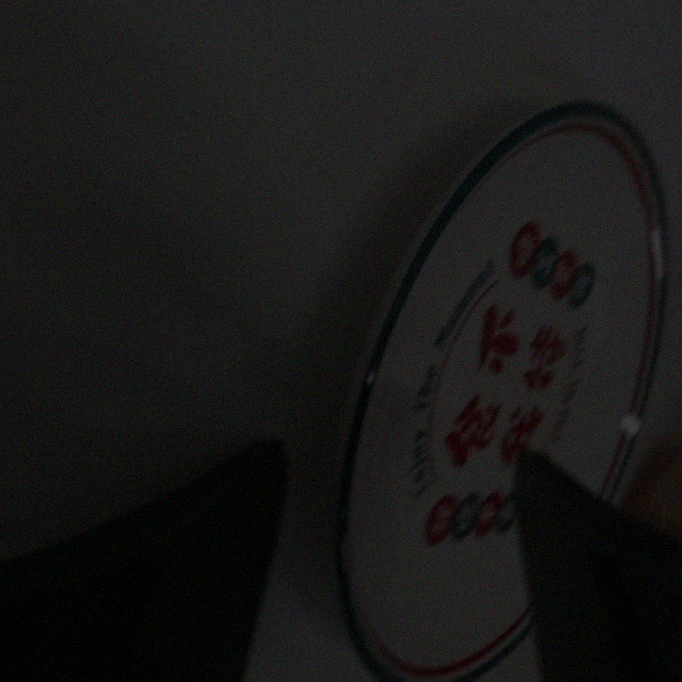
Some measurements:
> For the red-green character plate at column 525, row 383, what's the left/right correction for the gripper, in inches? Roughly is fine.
2 right
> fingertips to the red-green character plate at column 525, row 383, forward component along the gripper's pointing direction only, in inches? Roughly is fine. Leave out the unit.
3
